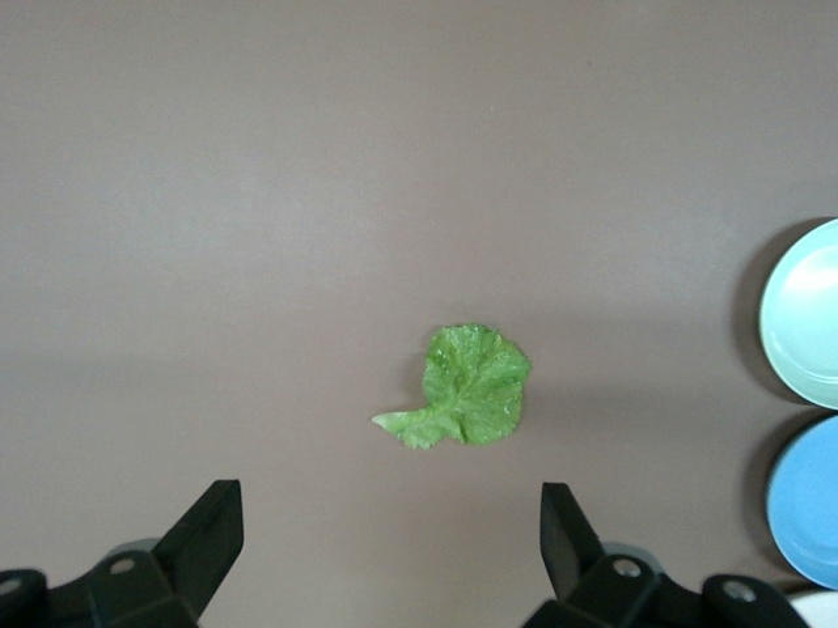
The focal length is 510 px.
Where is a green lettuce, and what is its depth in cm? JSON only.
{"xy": [475, 369], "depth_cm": 52.8}
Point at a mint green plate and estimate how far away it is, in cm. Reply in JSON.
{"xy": [799, 313], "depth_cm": 52.2}
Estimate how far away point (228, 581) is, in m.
0.563
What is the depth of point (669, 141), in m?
0.514
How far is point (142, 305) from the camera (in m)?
0.532
